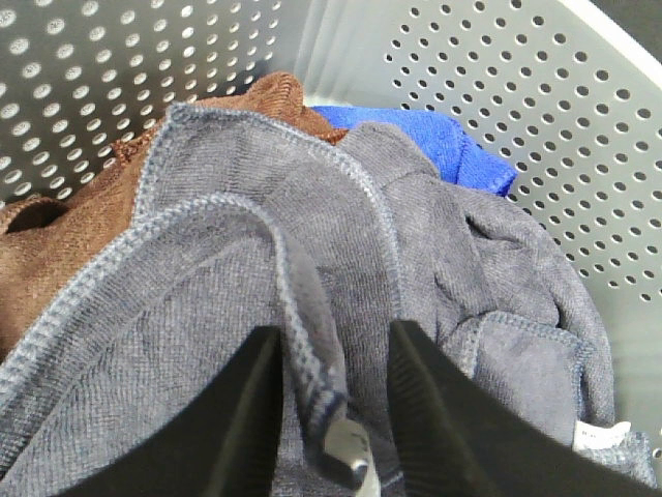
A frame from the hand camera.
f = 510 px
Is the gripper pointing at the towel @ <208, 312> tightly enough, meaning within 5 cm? Yes
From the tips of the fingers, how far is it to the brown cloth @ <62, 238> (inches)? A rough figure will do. approx 4 in
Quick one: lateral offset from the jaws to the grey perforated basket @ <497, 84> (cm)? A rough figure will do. 7 cm right.
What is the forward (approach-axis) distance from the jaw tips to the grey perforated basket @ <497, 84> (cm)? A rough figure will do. Still 13 cm.
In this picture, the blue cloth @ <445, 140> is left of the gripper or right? Easy: right.
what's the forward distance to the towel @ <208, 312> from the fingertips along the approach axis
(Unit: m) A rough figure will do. Estimated 0.03 m.
